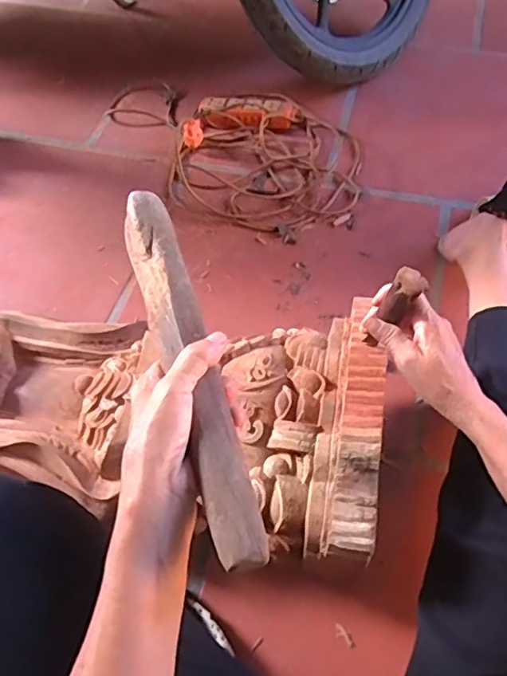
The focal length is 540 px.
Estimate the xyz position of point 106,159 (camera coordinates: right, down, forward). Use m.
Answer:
(-0.299, -0.363, 1.103)

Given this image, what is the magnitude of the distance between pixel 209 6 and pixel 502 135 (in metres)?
0.788

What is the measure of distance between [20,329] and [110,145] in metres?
0.584

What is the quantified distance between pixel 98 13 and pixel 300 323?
3.605 feet

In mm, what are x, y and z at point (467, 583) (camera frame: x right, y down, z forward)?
(207, 238, 525)

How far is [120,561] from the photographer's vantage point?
32.9cm

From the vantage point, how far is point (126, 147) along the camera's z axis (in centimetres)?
114.1

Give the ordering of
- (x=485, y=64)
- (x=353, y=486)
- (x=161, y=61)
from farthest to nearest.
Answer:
(x=161, y=61) → (x=485, y=64) → (x=353, y=486)

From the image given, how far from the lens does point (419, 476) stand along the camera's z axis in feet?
2.414

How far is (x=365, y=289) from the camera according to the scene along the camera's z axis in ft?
2.984

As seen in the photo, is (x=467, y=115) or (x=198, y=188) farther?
(x=467, y=115)

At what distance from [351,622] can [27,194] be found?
943mm

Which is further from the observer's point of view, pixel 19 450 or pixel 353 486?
pixel 19 450

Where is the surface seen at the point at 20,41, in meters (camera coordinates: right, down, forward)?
(-0.624, -0.792, 1.450)

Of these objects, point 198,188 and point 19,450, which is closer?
point 19,450

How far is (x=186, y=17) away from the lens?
1.401 m

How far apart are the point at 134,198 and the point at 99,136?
0.774 metres

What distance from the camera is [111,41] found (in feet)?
4.835

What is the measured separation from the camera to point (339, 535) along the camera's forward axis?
50.5 cm

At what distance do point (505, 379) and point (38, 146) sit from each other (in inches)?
39.85

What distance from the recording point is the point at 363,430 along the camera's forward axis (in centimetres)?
55.8

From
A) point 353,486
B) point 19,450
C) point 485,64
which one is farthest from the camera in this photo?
point 485,64

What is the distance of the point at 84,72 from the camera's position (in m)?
1.540
